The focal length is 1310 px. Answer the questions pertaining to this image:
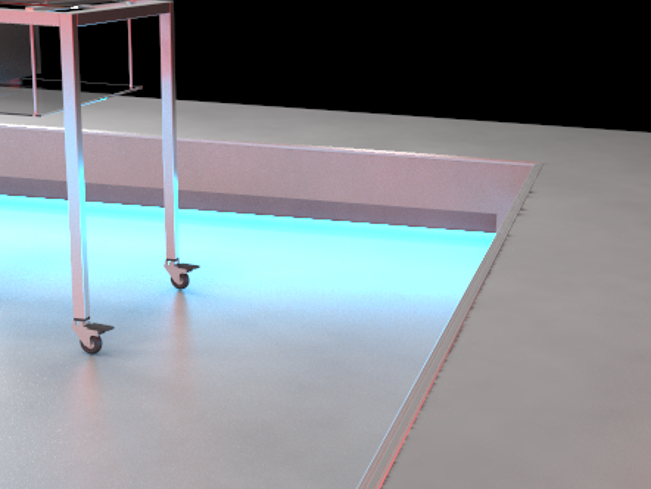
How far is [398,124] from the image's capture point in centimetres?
432

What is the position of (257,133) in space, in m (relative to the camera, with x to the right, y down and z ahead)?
(-0.20, -0.33, 4.04)

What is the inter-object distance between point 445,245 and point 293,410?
142 cm

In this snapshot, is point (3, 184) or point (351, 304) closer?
point (351, 304)

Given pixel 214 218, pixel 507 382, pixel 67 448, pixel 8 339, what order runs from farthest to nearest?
pixel 214 218, pixel 8 339, pixel 67 448, pixel 507 382

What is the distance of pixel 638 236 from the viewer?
279 cm

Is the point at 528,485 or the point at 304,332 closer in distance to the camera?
the point at 528,485

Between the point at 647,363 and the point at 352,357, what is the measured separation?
3.01ft

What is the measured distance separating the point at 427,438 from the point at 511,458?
0.39 ft

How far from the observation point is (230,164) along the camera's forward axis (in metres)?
3.87

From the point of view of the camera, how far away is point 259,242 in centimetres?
374

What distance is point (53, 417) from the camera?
239 cm

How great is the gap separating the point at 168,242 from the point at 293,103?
151 centimetres

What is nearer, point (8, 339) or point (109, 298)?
point (8, 339)

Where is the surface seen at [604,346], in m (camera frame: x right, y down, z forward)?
(0.44, 0.16, 2.01)

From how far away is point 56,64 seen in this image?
4.79 m

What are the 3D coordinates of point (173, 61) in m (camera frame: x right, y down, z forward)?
(-0.34, -0.42, 3.12)

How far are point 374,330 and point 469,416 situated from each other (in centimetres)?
122

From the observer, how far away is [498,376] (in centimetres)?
187

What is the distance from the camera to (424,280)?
3.36 m

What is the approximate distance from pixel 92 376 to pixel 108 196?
1.66m

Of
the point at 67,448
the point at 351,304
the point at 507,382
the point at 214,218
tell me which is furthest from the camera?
the point at 214,218

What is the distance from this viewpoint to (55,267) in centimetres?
342
